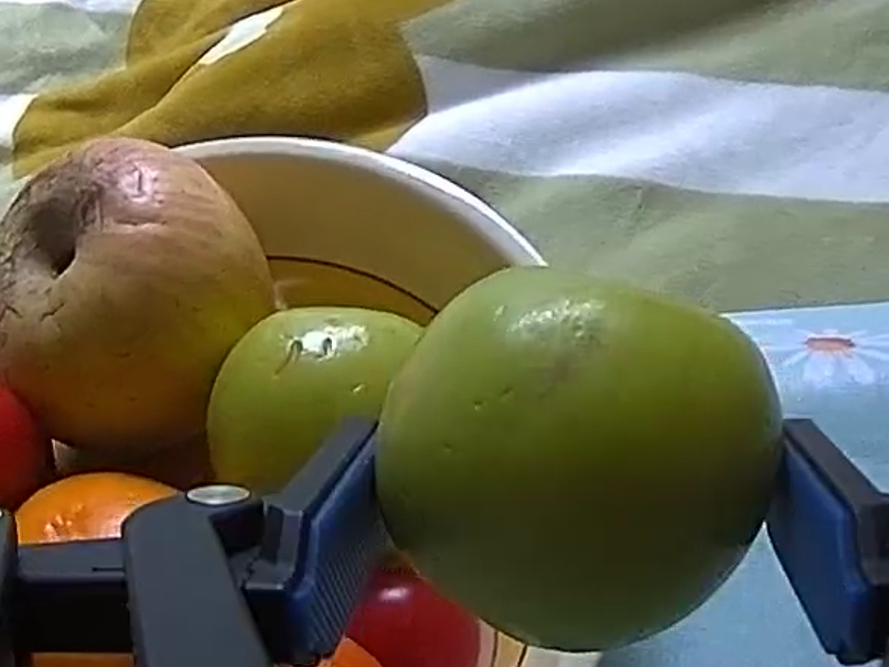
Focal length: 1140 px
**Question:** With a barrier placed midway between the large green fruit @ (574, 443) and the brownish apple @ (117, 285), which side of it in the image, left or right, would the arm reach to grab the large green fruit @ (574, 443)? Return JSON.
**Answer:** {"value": "right"}

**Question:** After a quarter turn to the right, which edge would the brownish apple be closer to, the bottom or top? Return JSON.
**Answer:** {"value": "top"}

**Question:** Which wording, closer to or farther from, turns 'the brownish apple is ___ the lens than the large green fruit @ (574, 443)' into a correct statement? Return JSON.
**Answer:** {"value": "farther from"}

